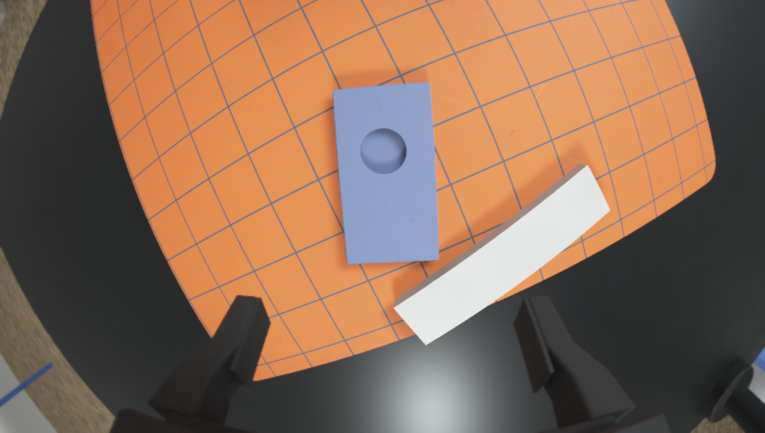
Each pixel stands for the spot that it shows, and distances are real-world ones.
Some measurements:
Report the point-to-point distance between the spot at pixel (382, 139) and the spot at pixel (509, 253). 96 mm
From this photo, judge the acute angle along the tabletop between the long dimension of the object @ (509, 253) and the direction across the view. 38°
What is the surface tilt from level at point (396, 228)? 0°
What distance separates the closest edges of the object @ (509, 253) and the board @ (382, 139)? 8 mm
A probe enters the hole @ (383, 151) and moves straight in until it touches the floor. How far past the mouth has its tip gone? 5 mm
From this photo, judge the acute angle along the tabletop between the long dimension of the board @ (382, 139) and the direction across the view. 86°
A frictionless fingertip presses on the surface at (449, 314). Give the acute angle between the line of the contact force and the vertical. 0°
